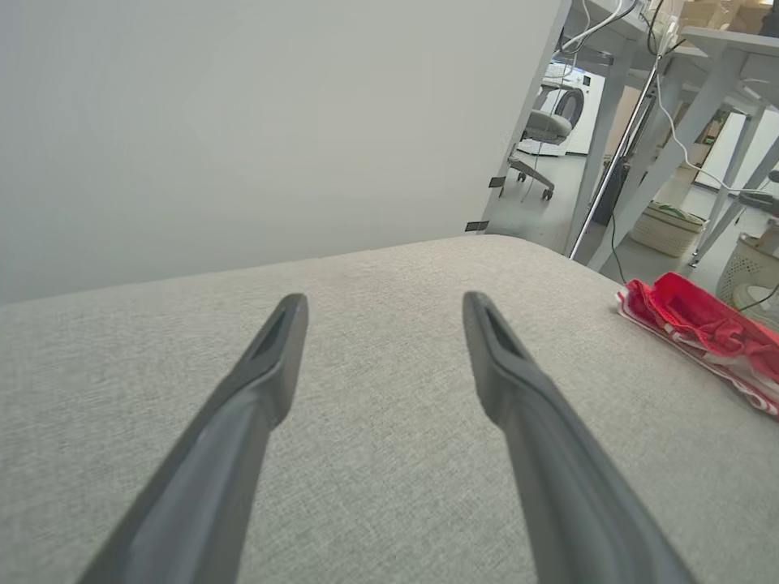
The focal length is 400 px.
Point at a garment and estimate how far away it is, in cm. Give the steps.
Location: (735, 348)
Edge pixels: (721, 377), (757, 323)
Apparent size = √((757 − 721)² + (377 − 323)²) = 65 px
Physical size ≈ 5.4 cm
Distance = focal length × physical size / apparent size = 400 × 5.4 / 65 = 33.2 cm
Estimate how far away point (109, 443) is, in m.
0.171
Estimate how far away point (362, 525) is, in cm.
16.2
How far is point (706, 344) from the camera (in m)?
0.340
